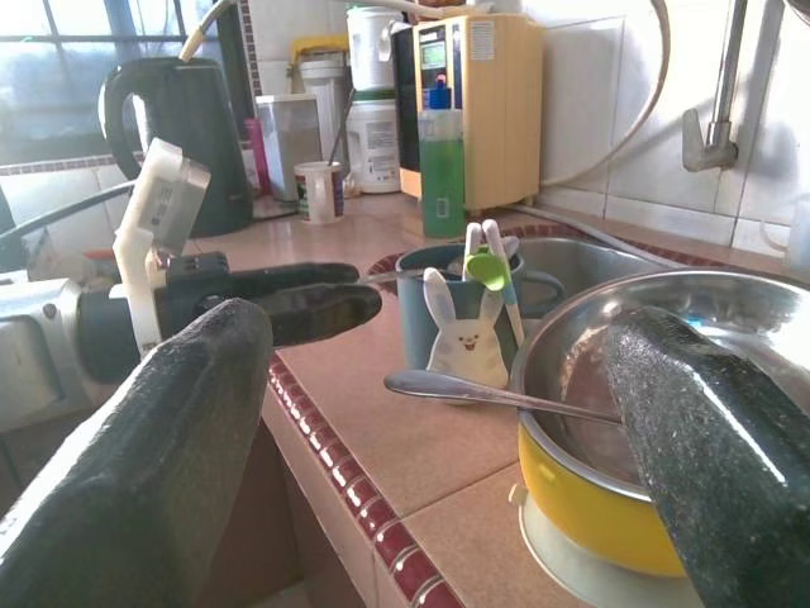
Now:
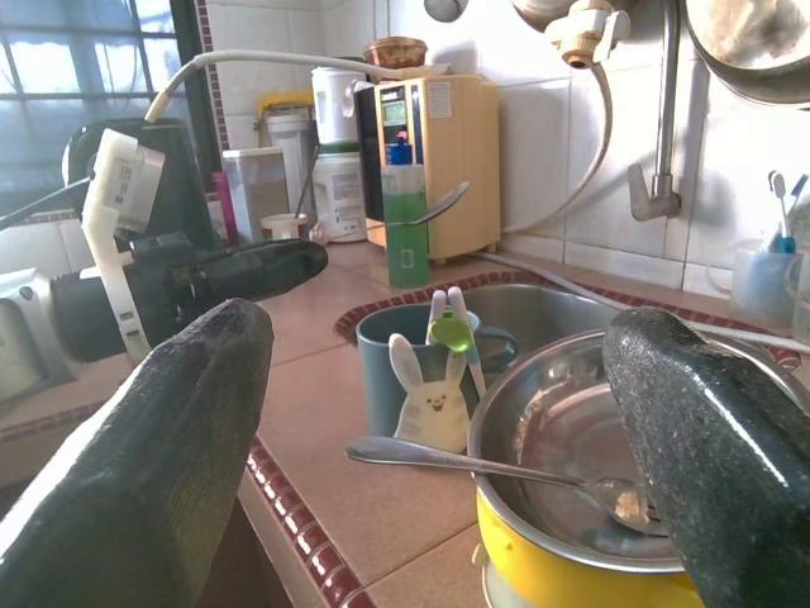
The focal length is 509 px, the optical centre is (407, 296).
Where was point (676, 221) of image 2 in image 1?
[731, 172]
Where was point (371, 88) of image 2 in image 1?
[409, 28]
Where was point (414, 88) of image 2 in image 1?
[455, 27]
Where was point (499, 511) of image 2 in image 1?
[543, 444]
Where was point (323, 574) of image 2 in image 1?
[358, 505]
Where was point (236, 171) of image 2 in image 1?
[269, 117]
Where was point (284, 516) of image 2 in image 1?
[319, 450]
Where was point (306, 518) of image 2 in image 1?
[342, 452]
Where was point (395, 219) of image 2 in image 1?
[431, 166]
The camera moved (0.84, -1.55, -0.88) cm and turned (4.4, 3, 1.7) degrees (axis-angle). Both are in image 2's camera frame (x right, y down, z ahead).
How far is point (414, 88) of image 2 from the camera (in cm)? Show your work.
In image 1: (455, 27)
Lens distortion: small
With the camera's turn undone = (455, 27) rotated by (-4.4, -3, -1.7) degrees = (420, 75)
Shift in y = 75 - 88 = -13 px
Pixels from centre = 75 - 296 = -221 px
Depth = (focal length · move down - pixels from centre · move ahead) / shift = (509 · (-1.55) - (-221) · (-0.88)) / (-13) = (-788.95 - 194.48) / (-13) = -983.43 / (-13) = 75.6 cm
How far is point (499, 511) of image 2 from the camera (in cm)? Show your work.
In image 1: (543, 444)
Lens distortion: small
With the camera's turn undone = (543, 444) rotated by (-4.4, -3, -1.7) degrees = (523, 481)
Shift in y = 481 - 511 = -30 px
Pixels from centre = 481 - 296 = 185 px
Depth = (focal length · move down - pixels from centre · move ahead) / shift = (509 · (-1.55) - 185 · (-0.88)) / (-30) = (-788.95 - (-162.8)) / (-30) = -626.15 / (-30) = 20.9 cm
